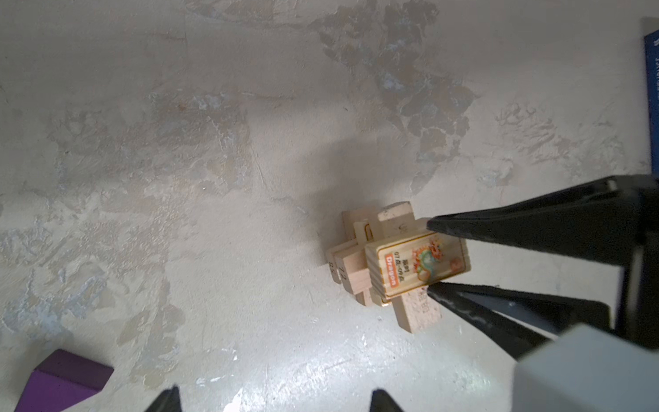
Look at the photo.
**Question:** Depth estimate for pixel (58, 162), please.
**Answer:** 7.1 inches.

**Question:** Which of the two, pixel (274, 179) or pixel (443, 207), is further from the camera?
**Answer:** Pixel (443, 207).

**Question:** Camera distance of pixel (173, 292)?
**Answer:** 8.2 inches.

**Question:** Going by depth from the camera, is pixel (128, 198) the nearer one relative to pixel (295, 77)?
**Answer:** Yes.

**Question:** How far into the scene is pixel (489, 240), counting from the camera?
**Answer:** 6.0 inches.

**Question:** How far does pixel (489, 240) sit from pixel (295, 77)?
**Answer:** 7.3 inches.

**Question:** Length of the straight line joining pixel (58, 162) and pixel (173, 292)?
**Answer:** 4.7 inches.

**Question:** How far apart, point to point, are pixel (128, 198) and pixel (443, 207)?
**Answer:** 10.8 inches.

